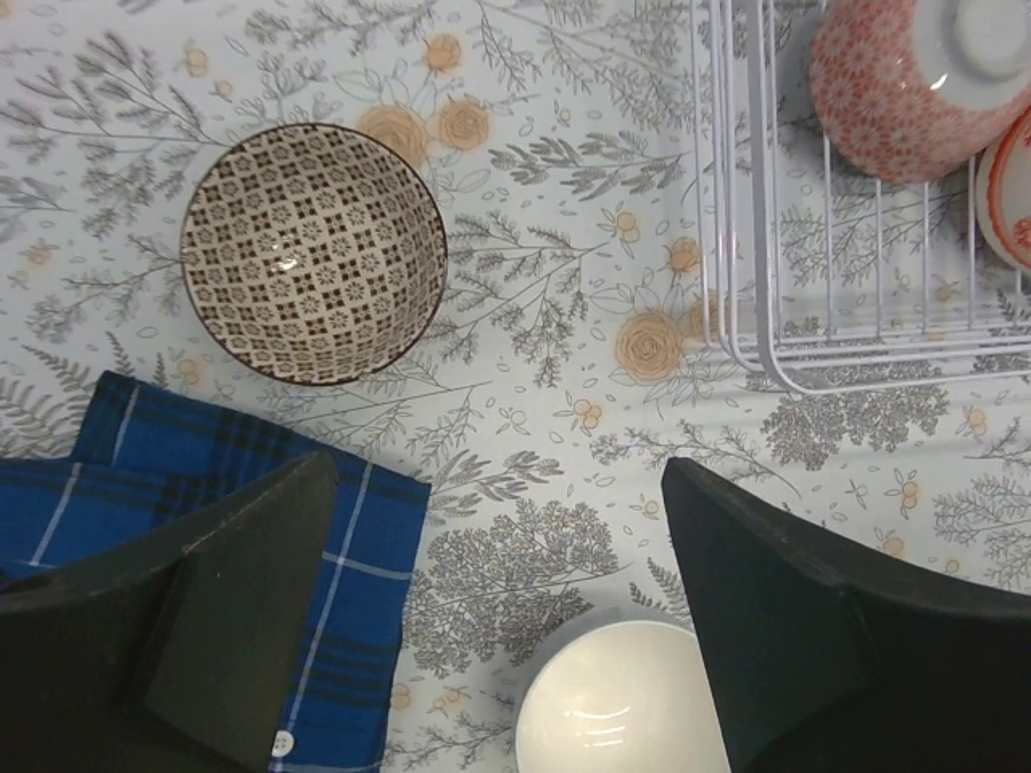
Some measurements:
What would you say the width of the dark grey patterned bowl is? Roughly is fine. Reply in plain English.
Looks like 12 cm.

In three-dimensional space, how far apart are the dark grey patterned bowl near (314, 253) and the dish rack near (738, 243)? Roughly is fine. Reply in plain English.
Around 24 cm, point to point.

